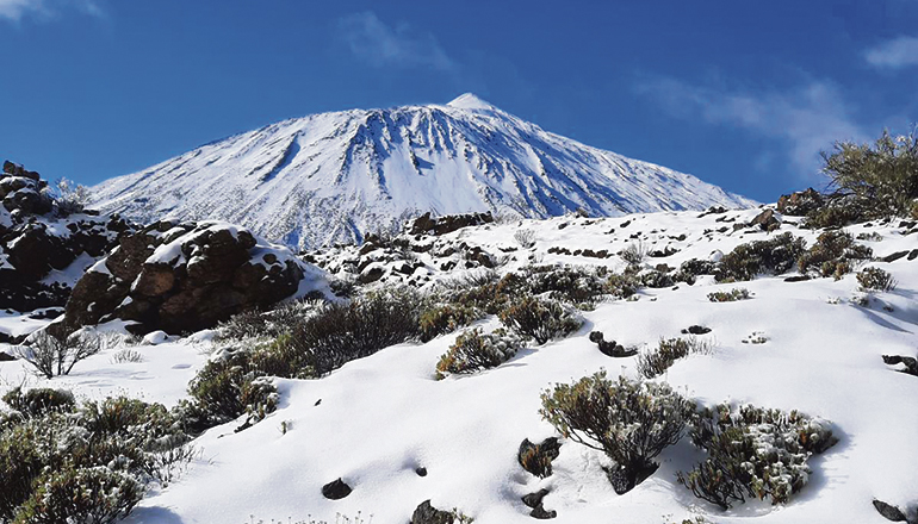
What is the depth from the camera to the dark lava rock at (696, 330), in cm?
566.2
